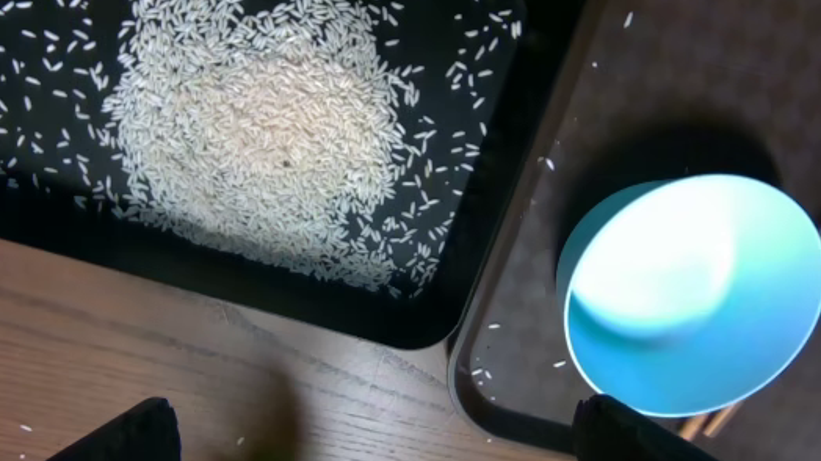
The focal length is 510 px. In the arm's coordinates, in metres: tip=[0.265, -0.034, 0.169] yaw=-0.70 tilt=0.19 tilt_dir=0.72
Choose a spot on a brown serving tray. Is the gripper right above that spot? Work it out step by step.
Brown serving tray: pixel (719, 87)
Spot straight below the gripper: (361, 217)
Offset right in the picture ≈ 0.176 m
Offset up in the picture ≈ 0.069 m
Picture right, in the arm's axes = (cos(yaw), sin(yaw)) = (cos(-0.70), sin(-0.70)) = (0.765, -0.644)
Picture up, in the arm's axes = (-sin(yaw), cos(yaw)) = (0.644, 0.765)
Move = offset right × picture right + offset up × picture up = 0.176 × (0.765, -0.644) + 0.069 × (0.644, 0.765) = (0.179, -0.061) m
Goal = tip + move = (0.265, -0.034) + (0.179, -0.061) = (0.444, -0.095) m
Distance to move = √(0.179² + (-0.061)²) = 0.189 m
Lined up (within 0.02 m)? 0.189 ≥ 0.02, so no
